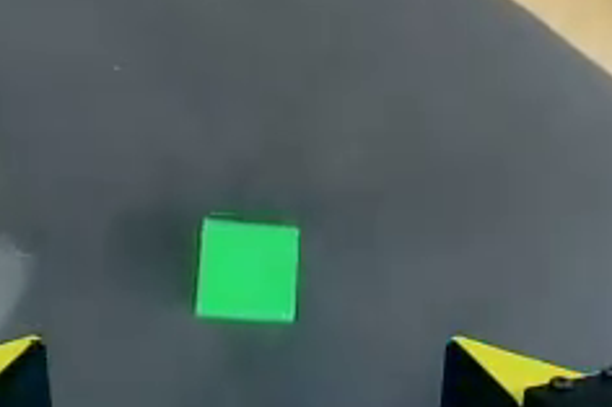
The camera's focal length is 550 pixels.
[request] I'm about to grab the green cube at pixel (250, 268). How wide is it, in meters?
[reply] 0.029 m
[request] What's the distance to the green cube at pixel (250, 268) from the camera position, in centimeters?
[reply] 16.1 cm
